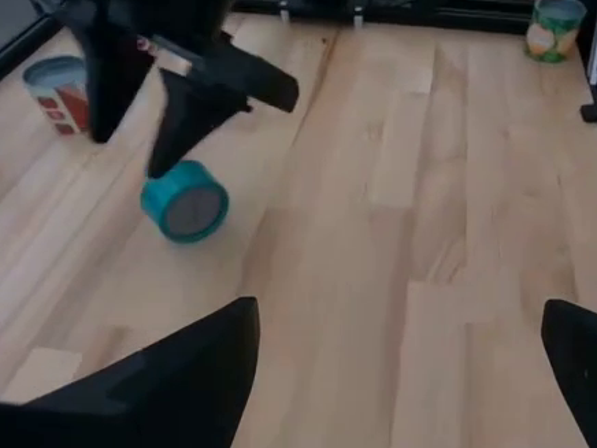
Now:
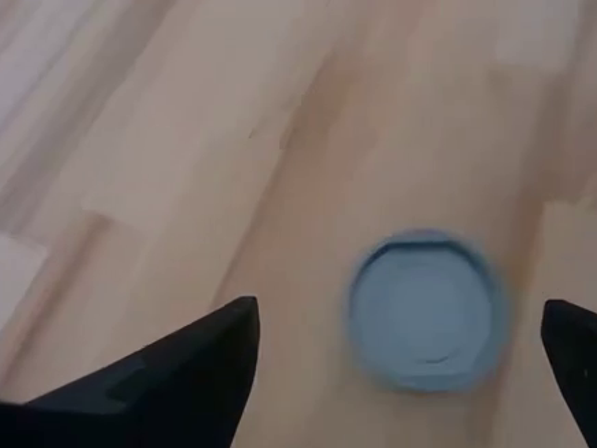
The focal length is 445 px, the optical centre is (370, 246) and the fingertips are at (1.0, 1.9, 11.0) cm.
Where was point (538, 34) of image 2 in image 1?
[394, 184]
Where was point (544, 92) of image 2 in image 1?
[401, 220]
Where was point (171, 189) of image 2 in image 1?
[169, 305]
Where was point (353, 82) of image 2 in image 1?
[284, 225]
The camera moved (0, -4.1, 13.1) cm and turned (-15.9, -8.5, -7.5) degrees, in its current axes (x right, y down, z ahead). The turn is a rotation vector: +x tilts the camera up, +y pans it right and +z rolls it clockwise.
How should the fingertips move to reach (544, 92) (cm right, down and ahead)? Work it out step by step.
Same point in image 1: (401, 220)
Lens distortion: small
Corrected for the turn = (401, 220) rotated by (15.9, 8.5, 7.5) degrees = (484, 98)
Parallax in x = 484 - 544 = -60 px
Pixels from centre = 484 - 370 = 114 px
Depth = (focal length * move right - pixels from centre * move ahead) / parallax = (445 * 0 - 114 * 13.1) / (-60) = (0 - 1493.4) / (-60) = -1493.4 / (-60) = 24.9 cm
Right of the camera ~ 9.8 cm
Down from the camera ~ -8.7 cm
From the fingertips = (right, down, depth) - fingertips = (9.8, -8.7, 24.9) - (1.0, 1.9, 11.0) = (8.8, -10.6, 13.9) cm
If I closed now, would that point be between the fingertips? no
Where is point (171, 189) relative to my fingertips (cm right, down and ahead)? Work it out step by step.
Same point in image 1: (169, 305)
Lens distortion: small
Corrected for the turn = (169, 305) rotated by (15.9, 8.5, 7.5) degrees = (245, 159)
Parallax in x = 245 - 171 = 74 px
Pixels from centre = 245 - 370 = -125 px
Depth = (focal length * move right - pixels from centre * move ahead) / parallax = (445 * 0 - (-125) * 13.1) / 74 = (0 - (-1637.5)) / 74 = 1637.5 / 74 = 22.1 cm
Right of the camera = (x - centre x) * depth / focal length = (171 - 370) * 22.1 / 445 = -9.9 cm
Down from the camera = (y - centre y) * depth / focal length = (189 - 246) * 22.1 / 445 = -2.8 cm
From the fingertips = (right, down, depth) - fingertips = (-9.9, -2.8, 22.1) - (1.0, 1.9, 11.0) = (-10.9, -4.7, 11.1) cm
If I closed now, would that point be between the fingertips? no
